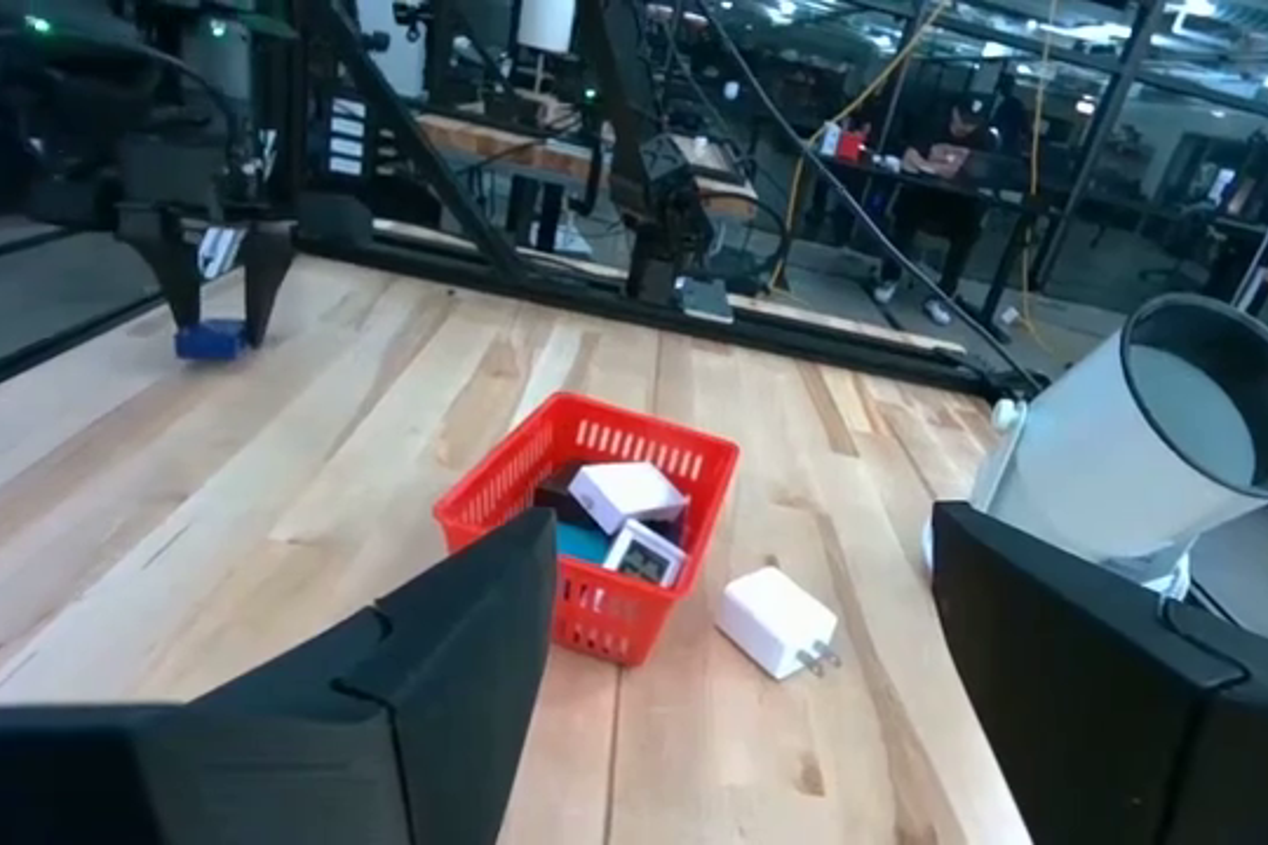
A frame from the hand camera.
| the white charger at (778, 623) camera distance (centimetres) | 35.4 |
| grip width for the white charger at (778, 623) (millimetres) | 41 |
